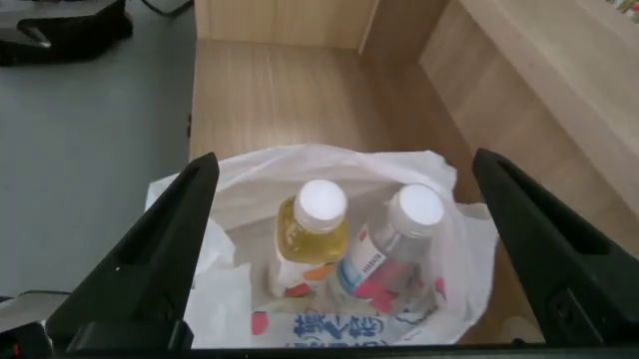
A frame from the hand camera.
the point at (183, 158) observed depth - 109.7 cm
